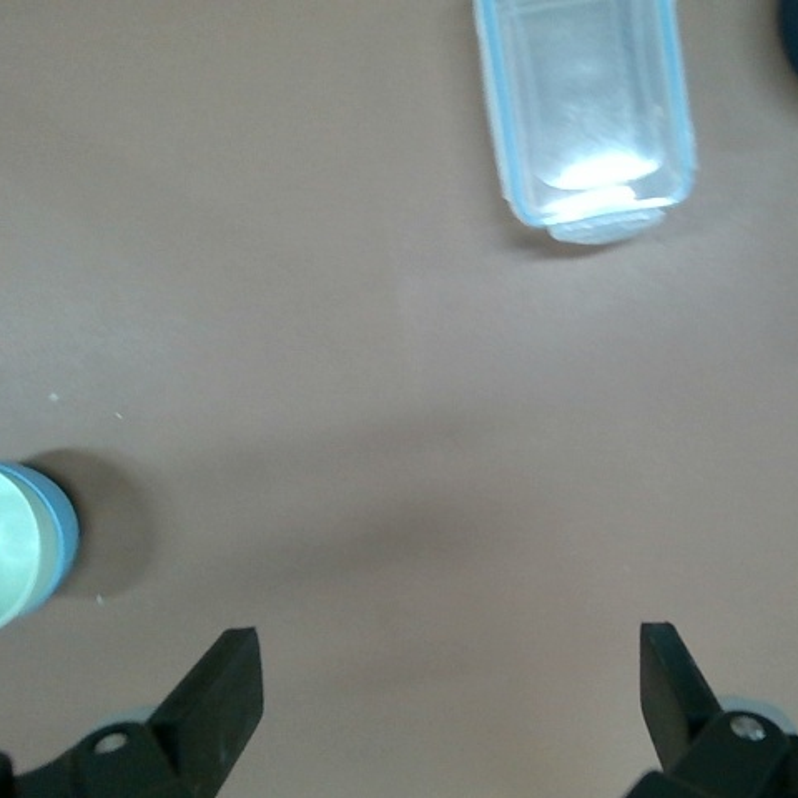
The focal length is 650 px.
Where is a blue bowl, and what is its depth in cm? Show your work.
Position in the image: (64, 526)
Opposite edges: (19, 464), (19, 615)
Apparent size = 615 - 464 = 151 px
Physical size ~ 11.8 cm
Depth = focal length * physical size / apparent size = 650 * 11.8 / 151 = 50.8 cm
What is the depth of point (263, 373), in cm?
55.0
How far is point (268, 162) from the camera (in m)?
0.528
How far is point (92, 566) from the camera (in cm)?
57.5
